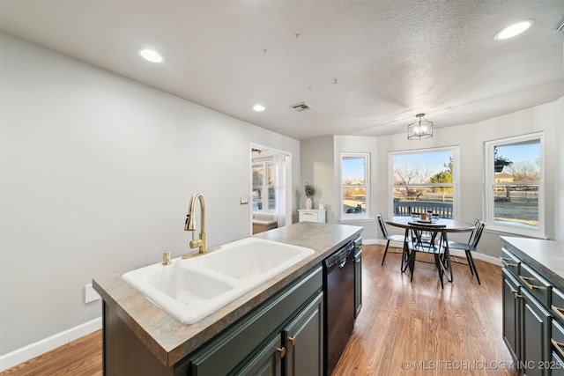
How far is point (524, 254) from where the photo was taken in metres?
1.33

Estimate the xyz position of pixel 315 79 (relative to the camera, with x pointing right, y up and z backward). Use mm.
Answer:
(355, 1164, -2305)

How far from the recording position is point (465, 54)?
1.85 metres

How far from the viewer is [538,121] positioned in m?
3.15

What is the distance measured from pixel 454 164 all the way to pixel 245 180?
4078 millimetres

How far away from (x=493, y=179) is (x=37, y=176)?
6.07 metres

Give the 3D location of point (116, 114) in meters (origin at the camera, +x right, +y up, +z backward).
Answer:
(-1.65, 0.73, -2.15)

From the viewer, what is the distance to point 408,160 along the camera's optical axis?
4.72m

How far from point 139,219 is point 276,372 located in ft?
6.69

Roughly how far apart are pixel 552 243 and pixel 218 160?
344 cm

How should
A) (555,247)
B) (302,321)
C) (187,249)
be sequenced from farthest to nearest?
(187,249), (555,247), (302,321)

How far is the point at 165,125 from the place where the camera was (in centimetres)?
254

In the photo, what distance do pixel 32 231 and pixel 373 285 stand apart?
3.58 meters

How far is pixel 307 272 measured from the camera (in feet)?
4.17

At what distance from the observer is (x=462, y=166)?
4141mm

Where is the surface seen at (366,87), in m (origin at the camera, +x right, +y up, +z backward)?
(0.98, 1.17, -2.49)

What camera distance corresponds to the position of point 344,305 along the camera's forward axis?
1.72 metres

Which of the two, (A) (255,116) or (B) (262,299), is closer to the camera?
(B) (262,299)

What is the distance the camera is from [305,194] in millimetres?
5191

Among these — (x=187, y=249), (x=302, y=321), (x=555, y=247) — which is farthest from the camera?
(x=187, y=249)

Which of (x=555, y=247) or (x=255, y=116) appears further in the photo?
(x=255, y=116)

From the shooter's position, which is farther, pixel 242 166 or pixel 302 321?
pixel 242 166

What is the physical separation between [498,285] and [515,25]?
122 inches
